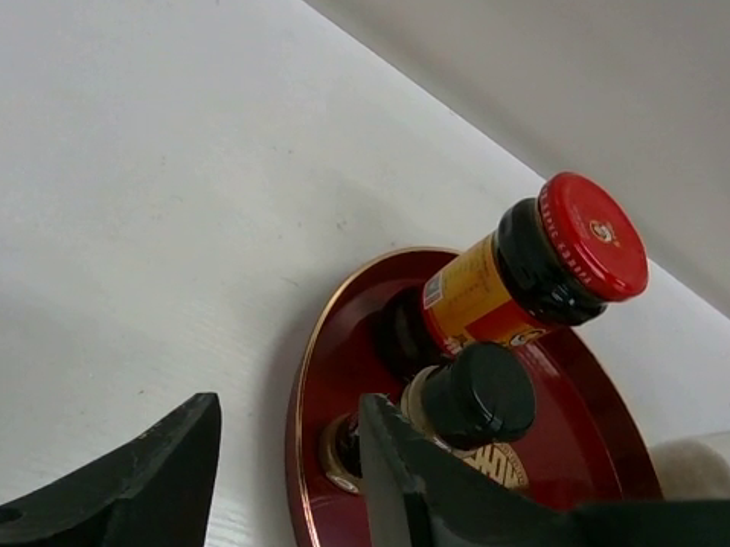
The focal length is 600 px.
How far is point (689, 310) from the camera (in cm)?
64.6
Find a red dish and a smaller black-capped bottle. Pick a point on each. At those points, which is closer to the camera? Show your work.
Red dish: pixel (575, 424), depth: about 43.0 cm
Smaller black-capped bottle: pixel (477, 395), depth: about 21.9 cm
Depths: 21.9 < 43.0
Answer: smaller black-capped bottle
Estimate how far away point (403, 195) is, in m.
0.438
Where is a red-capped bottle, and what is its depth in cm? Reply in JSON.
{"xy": [547, 255], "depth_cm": 25.7}
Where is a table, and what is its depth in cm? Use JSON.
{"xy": [58, 195], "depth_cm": 28.5}
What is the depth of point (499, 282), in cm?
28.0
